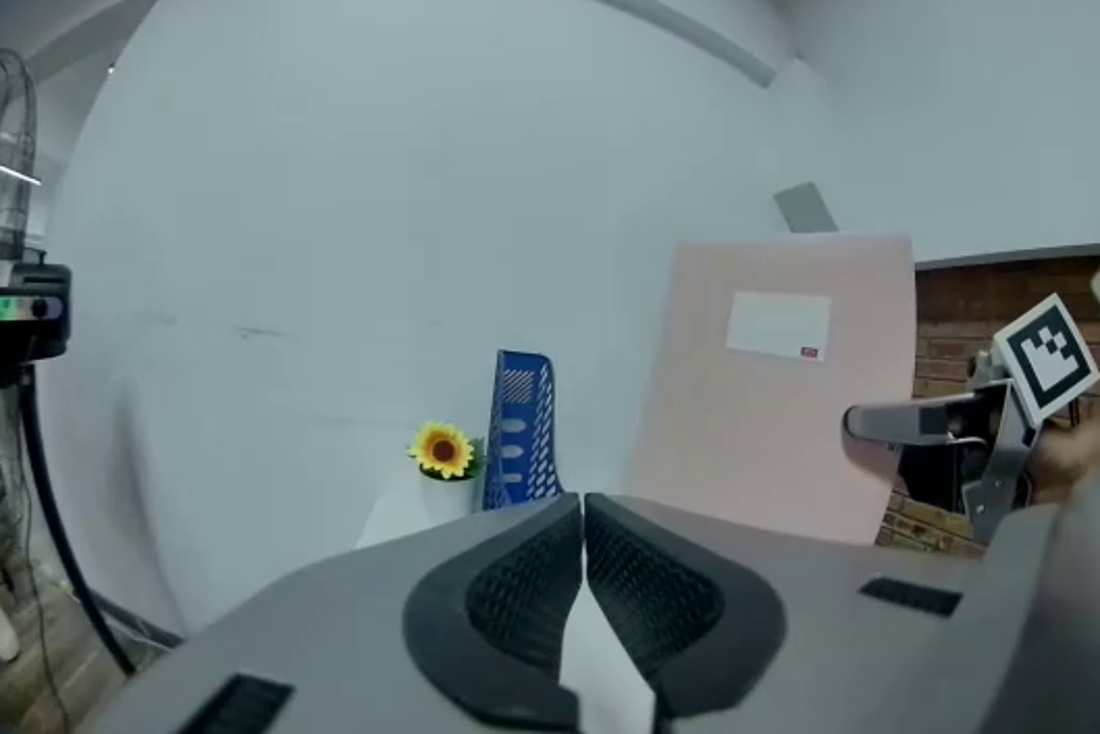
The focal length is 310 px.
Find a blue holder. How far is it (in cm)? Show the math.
Position in the image: (514, 431)
Edges: (489, 430), (554, 430)
Size in pixels = 554 - 489 = 65 px
Real size ≈ 12.1 cm
Depth = focal length · real size / size in pixels = 310 · 12.1 / 65 = 57.7 cm
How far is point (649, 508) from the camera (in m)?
0.097
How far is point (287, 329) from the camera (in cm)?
46.1
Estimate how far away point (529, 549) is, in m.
0.076
